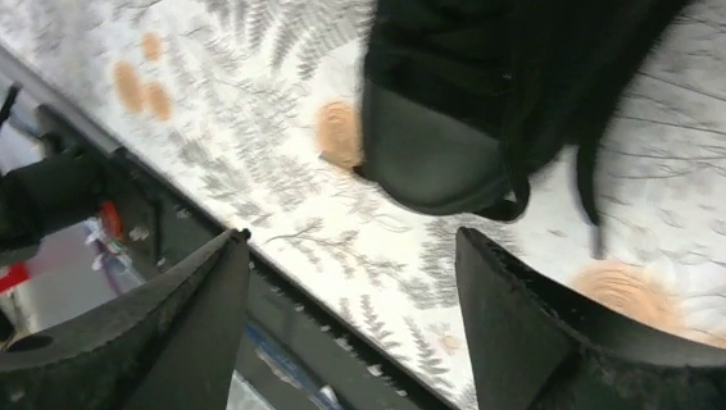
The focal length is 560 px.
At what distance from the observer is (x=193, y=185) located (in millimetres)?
398

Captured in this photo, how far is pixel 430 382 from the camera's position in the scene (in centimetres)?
31.1

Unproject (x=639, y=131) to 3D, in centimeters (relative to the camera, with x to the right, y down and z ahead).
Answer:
(9.5, -2.6, 19.0)

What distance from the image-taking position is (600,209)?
0.210m

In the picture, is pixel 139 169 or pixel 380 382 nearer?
pixel 380 382

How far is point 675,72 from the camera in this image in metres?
0.176

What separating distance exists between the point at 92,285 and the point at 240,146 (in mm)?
383

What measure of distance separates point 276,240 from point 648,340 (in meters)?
0.295

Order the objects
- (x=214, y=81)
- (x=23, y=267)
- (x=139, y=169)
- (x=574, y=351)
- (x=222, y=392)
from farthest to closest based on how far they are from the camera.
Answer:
(x=23, y=267)
(x=139, y=169)
(x=214, y=81)
(x=222, y=392)
(x=574, y=351)

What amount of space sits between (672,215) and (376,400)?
0.217 m

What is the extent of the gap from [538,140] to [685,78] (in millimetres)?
49

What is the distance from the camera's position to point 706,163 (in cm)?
18.1

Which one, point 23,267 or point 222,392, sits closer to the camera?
point 222,392

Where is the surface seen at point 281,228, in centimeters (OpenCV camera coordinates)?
(-5.1, 1.4, 34.7)

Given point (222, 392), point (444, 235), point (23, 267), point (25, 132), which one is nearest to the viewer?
point (222, 392)

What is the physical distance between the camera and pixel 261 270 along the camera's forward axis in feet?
1.250

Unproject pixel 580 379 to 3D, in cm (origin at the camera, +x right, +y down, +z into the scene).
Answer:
(2.7, 2.1, 7.0)

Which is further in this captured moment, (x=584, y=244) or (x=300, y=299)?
(x=300, y=299)

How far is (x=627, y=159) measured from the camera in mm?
197

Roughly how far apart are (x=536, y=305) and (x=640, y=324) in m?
0.016

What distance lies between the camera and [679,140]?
0.602 ft

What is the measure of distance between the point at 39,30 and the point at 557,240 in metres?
0.473

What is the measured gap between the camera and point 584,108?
7.20 inches
